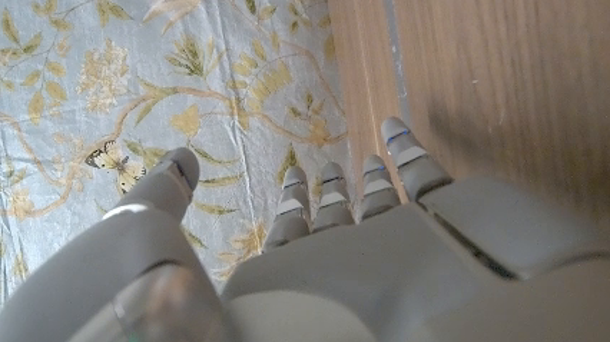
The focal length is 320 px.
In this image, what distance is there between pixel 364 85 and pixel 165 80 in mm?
279

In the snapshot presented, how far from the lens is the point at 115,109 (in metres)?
0.427

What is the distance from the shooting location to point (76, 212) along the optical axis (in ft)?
1.379

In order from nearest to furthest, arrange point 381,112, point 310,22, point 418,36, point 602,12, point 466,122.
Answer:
point 602,12, point 466,122, point 418,36, point 381,112, point 310,22

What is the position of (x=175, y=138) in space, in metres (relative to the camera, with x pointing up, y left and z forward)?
(0.044, 0.186, 0.441)

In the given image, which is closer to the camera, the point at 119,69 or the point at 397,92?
the point at 397,92

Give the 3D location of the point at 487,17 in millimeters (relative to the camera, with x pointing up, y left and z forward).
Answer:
(62, -79, 142)

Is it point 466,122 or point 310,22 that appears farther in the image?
point 310,22

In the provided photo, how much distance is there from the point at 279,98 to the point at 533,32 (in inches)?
14.95

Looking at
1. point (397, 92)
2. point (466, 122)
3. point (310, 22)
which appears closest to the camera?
point (466, 122)

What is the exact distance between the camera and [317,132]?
1.622 ft

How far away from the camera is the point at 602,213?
11.0 cm

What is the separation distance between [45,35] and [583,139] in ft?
1.915

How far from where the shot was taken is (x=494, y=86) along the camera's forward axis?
0.147 metres

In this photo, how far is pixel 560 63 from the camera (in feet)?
0.368

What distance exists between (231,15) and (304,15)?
0.112 meters

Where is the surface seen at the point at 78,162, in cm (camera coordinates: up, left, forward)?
(1.2, 31.6, 42.0)

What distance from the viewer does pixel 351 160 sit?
510 millimetres

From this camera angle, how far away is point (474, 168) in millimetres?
176

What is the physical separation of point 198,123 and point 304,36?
0.203 metres

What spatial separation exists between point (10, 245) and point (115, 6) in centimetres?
34.2

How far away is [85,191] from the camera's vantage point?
16.58 inches

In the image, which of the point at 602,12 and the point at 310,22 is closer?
the point at 602,12
